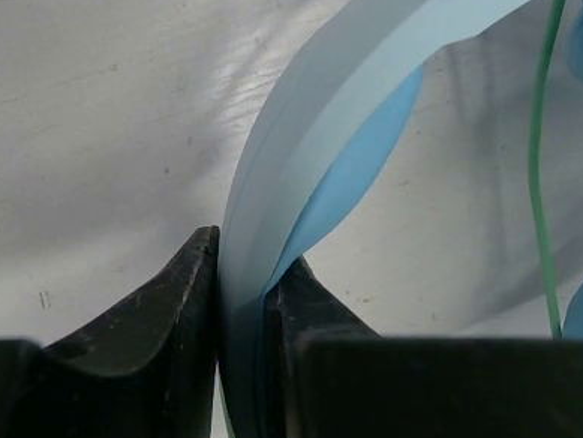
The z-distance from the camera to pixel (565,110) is 21.1 cm.
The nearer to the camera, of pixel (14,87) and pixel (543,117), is pixel (14,87).
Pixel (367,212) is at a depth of 20.7 cm.
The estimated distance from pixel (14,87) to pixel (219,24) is 5.9 cm.
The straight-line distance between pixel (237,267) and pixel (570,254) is 18.8 cm.
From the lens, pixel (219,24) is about 16.2 cm away.
